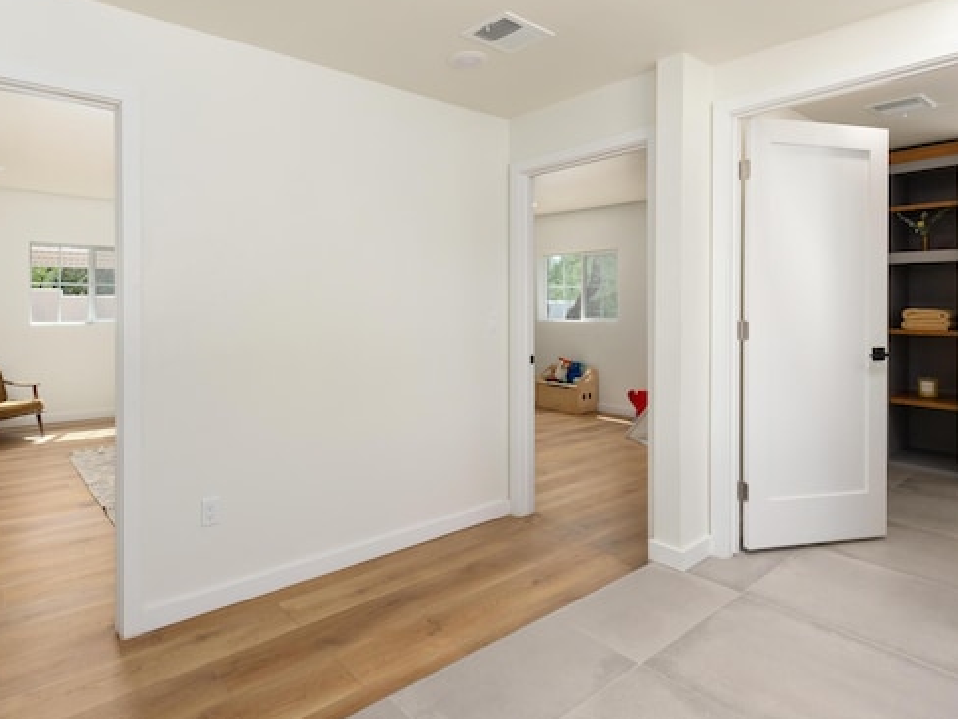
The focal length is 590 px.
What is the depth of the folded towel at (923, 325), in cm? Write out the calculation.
Opposite edges: (900, 325), (953, 327)
Actual size ≈ 40.1 cm
Size in pixels = √((953 - 900)² + (327 - 325)²) = 53 px
Depth = focal length · actual size / size in pixels = 590 · 40.1 / 53 = 446.4 cm
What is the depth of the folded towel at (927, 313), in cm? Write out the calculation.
Opposite edges: (901, 313), (953, 313)
Actual size ≈ 39.6 cm
Size in pixels = 953 - 901 = 52 px
Depth = focal length · actual size / size in pixels = 590 · 39.6 / 52 = 449.3 cm
